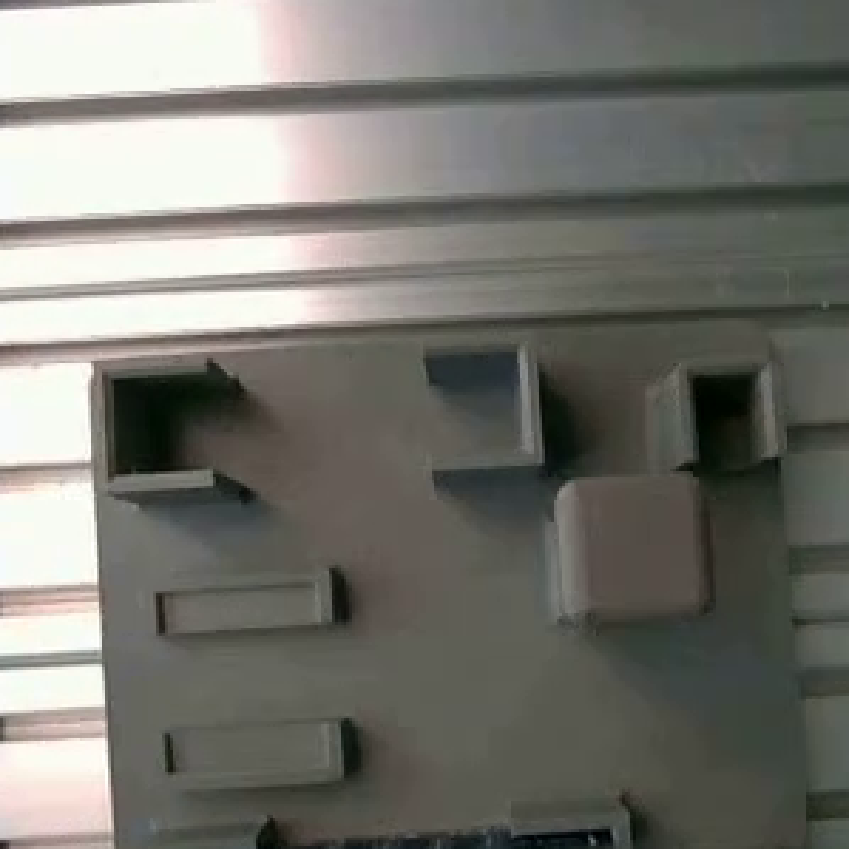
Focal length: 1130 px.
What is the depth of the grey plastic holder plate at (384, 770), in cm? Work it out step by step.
Actual size ≈ 21.6 cm
Edge pixels: (108, 685), (791, 645)
Apparent size = √((791 − 108)² + (685 − 645)²) = 684 px
Depth = focal length × actual size / apparent size = 1130 × 21.6 / 684 = 35.7 cm
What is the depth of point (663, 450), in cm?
33.9
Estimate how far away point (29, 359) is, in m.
0.366
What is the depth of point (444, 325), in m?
0.363
